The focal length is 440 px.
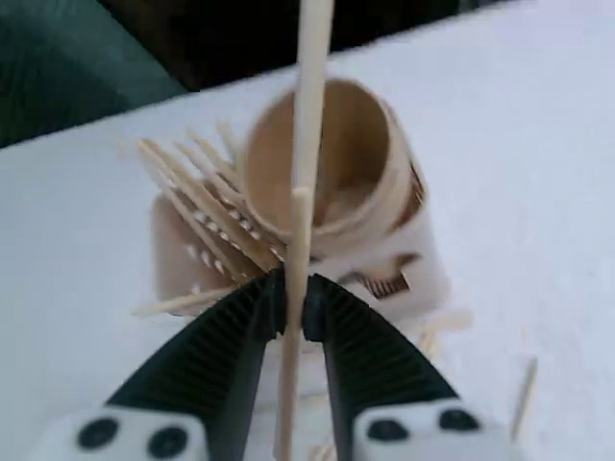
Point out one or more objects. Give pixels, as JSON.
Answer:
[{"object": "cups", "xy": [341, 183]}, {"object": "basket", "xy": [423, 274]}]

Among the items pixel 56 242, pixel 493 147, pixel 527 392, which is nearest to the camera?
pixel 527 392

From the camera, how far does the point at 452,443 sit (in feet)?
0.236

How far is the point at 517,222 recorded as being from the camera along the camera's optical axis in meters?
0.349

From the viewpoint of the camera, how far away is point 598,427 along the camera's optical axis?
27.6 centimetres

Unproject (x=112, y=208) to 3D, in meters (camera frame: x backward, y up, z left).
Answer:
(-0.550, 0.019, 0.238)

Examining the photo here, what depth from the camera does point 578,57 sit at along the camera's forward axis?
15.12 inches

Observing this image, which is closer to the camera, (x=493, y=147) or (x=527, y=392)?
(x=527, y=392)

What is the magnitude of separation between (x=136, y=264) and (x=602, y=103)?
0.475 meters

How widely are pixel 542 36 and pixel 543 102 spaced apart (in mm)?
74

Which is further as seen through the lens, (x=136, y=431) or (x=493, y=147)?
(x=493, y=147)

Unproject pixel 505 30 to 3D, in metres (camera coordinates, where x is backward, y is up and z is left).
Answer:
(-0.425, 0.188, -0.198)

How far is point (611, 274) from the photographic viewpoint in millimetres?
310

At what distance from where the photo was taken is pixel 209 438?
0.248 ft

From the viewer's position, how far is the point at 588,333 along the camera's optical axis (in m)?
0.300

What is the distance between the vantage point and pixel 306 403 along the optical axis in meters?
0.349

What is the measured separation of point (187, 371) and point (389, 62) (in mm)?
441

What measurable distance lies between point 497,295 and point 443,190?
101mm
